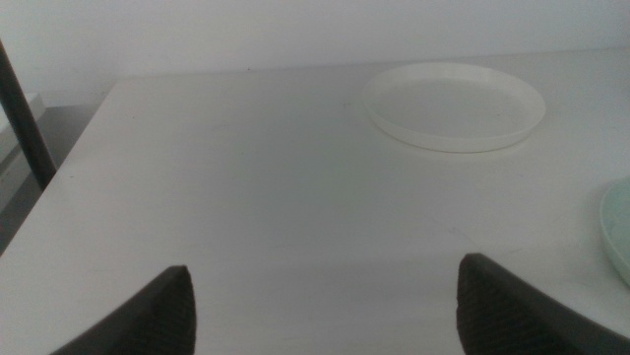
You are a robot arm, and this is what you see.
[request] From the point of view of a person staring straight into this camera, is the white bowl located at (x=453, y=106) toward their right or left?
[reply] Left.
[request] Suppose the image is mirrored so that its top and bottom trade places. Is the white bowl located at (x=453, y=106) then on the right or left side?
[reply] Right.
